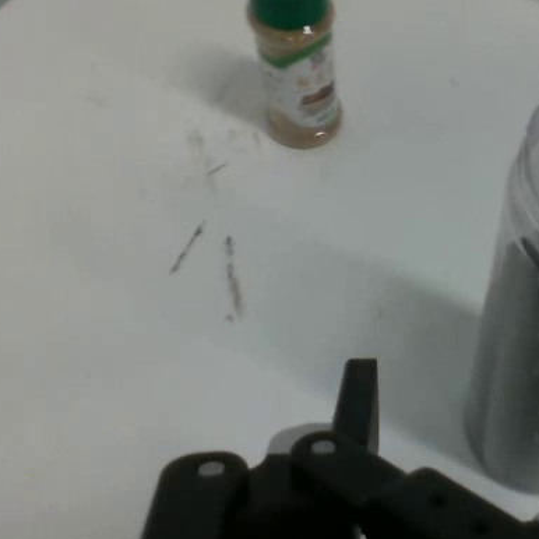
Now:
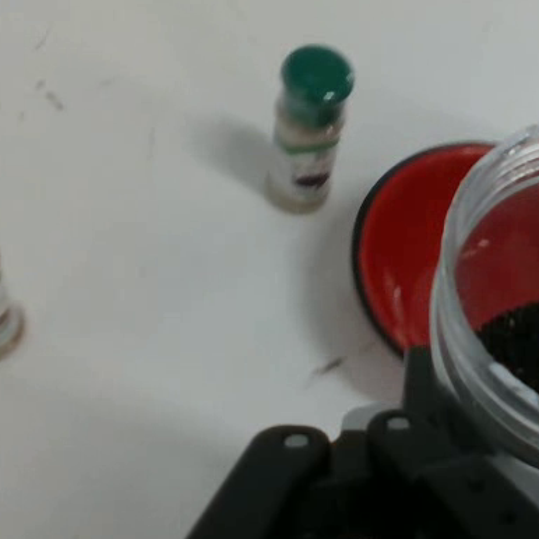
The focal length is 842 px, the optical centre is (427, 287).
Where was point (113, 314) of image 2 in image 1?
[424, 119]
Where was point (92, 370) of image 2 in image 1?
[403, 167]
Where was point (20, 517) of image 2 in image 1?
[332, 289]
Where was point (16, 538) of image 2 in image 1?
[327, 307]
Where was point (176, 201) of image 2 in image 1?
[486, 23]
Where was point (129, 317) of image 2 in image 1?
[438, 123]
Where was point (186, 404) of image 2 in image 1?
[493, 206]
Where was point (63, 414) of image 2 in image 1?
[375, 202]
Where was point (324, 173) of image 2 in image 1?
out of view
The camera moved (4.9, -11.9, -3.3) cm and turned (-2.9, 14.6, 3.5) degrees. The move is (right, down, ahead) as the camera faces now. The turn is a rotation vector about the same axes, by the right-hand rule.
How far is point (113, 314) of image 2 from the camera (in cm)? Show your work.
Match in image 1: (424, 119)
Lens distortion: small
Corrected for the turn = (424, 119) rotated by (2.9, -14.6, -3.5) degrees = (191, 74)
Parallax in y = 74 - 314 = -240 px
Pixels from centre = 74 - 287 = -213 px
Depth = (focal length * move down - pixels from centre * move ahead) / parallax = (842 * (-11.9) - (-213) * (-3.3)) / (-240) = (-10019.8 - 702.9) / (-240) = -10722.7 / (-240) = 44.7 cm
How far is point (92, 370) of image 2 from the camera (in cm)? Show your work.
Match in image 1: (403, 167)
Lens distortion: small
Corrected for the turn = (403, 167) rotated by (2.9, -14.6, -3.5) degrees = (172, 125)
Parallax in y = 125 - 370 = -245 px
Pixels from centre = 125 - 287 = -162 px
Depth = (focal length * move down - pixels from centre * move ahead) / parallax = (842 * (-11.9) - (-162) * (-3.3)) / (-245) = (-10019.8 - 534.6) / (-245) = -10554.4 / (-245) = 43.1 cm
